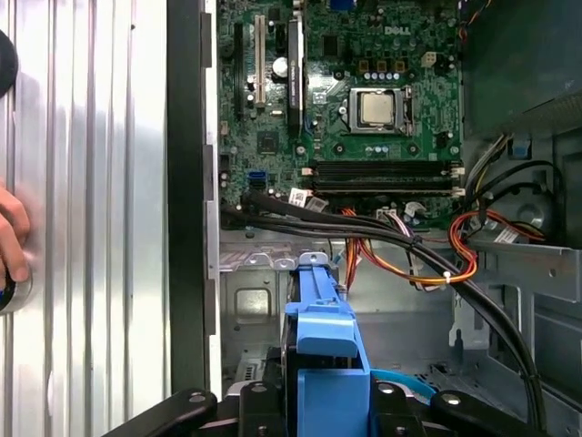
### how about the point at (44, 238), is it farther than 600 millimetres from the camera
No

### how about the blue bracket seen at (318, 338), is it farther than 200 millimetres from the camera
No

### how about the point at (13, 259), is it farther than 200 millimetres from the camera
Yes

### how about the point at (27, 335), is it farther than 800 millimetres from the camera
No

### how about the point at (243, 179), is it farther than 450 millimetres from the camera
No

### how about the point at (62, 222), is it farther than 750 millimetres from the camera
No

